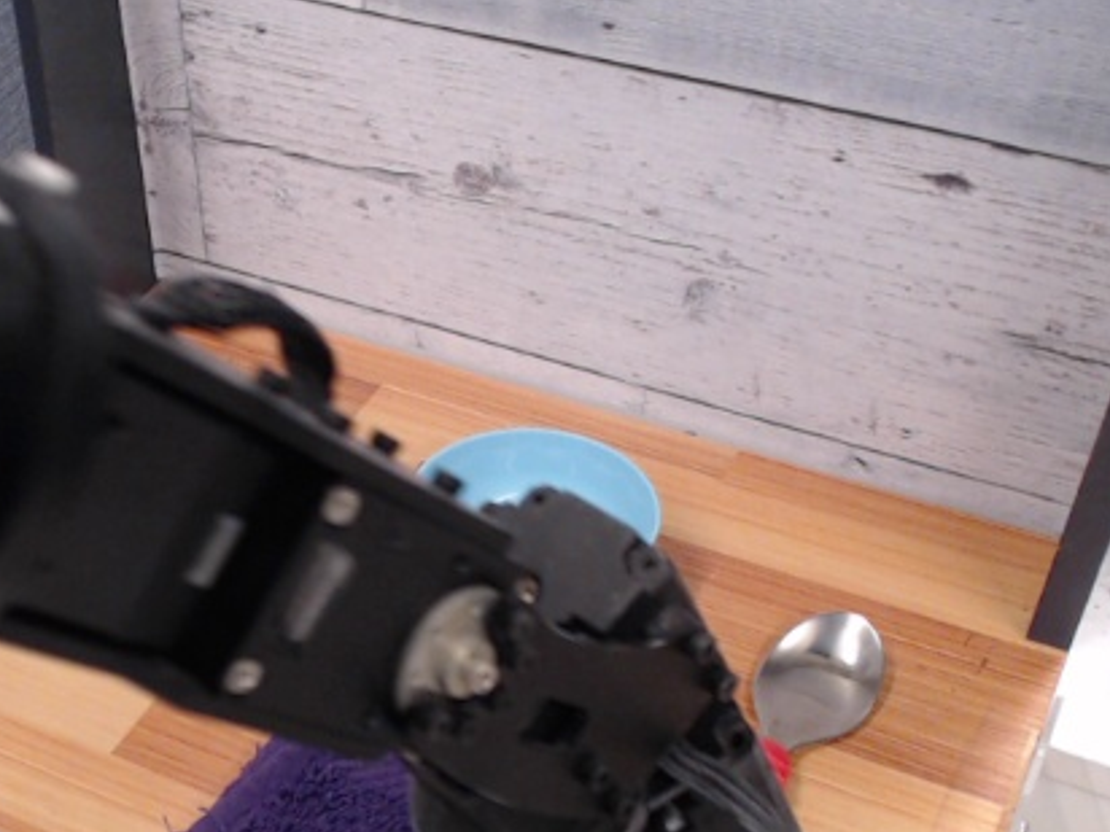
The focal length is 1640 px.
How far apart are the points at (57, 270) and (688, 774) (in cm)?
14.7
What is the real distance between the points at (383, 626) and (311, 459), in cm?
2.3
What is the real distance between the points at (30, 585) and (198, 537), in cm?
2.0
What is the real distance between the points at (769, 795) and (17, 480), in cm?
16.4
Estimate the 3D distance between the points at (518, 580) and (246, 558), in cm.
3.9
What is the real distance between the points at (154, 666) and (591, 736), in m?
0.074
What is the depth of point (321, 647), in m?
0.188
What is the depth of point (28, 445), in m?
0.142
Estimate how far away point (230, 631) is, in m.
0.183
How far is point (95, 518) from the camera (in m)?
0.165
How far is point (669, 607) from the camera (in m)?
0.240
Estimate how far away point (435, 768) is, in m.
0.234
